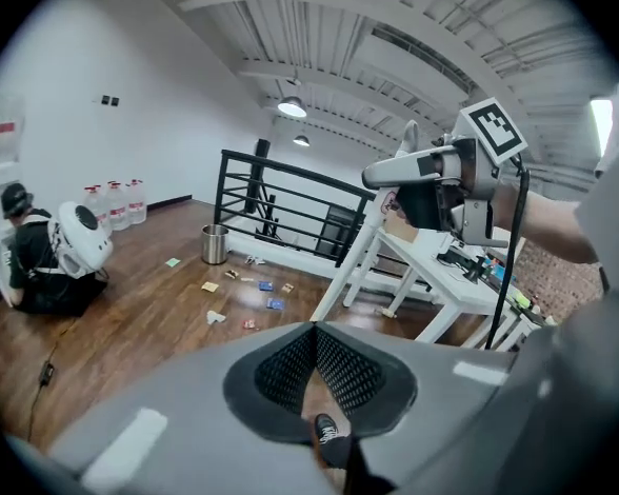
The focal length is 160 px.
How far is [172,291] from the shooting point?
894 millimetres

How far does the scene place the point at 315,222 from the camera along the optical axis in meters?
7.033

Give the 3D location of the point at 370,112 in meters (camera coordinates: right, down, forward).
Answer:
(1.469, -3.285, 3.001)

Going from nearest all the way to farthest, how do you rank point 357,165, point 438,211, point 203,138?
1. point 438,211
2. point 203,138
3. point 357,165

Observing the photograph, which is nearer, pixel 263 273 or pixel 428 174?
pixel 428 174

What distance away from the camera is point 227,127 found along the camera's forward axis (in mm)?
2821

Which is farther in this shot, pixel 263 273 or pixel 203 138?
pixel 203 138

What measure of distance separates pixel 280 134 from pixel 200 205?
4.867 meters

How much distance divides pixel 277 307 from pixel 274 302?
0.157 feet

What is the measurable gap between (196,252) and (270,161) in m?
1.119

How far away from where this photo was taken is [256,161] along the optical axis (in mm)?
1328

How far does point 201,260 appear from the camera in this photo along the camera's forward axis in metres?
1.290

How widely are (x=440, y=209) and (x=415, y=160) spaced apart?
0.077m

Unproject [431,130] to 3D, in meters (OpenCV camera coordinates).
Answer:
(2.480, -2.392, 2.297)

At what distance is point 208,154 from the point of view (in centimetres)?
264.8

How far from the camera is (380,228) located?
106.9cm

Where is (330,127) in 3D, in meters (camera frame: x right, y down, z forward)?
(0.770, -4.485, 5.083)

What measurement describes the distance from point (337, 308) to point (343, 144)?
6425 millimetres

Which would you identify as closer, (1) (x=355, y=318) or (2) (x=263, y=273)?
(1) (x=355, y=318)

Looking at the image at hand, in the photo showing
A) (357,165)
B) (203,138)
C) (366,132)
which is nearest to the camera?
(203,138)

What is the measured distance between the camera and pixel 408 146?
0.518 feet

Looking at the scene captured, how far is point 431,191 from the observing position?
157mm

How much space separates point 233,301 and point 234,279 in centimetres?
25.3
